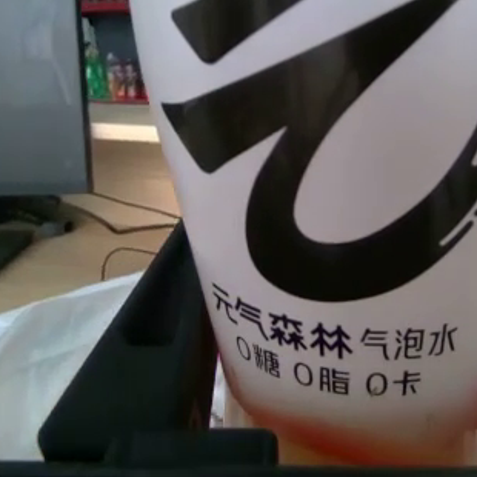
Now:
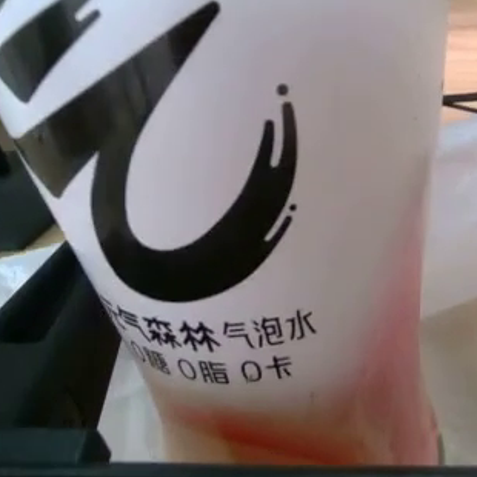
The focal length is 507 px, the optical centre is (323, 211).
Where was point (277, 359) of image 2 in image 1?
moved
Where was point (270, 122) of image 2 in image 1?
moved
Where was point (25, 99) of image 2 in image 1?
moved
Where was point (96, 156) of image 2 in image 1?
moved
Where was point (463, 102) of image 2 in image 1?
hidden
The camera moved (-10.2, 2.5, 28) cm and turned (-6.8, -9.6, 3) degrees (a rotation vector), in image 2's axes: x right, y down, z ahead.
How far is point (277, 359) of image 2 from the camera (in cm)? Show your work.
In image 1: it moved, so can't triangulate
Depth by eye ≈ 7.1 cm
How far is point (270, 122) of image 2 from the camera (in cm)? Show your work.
In image 1: it moved, so can't triangulate
Depth by eye ≈ 5.5 cm
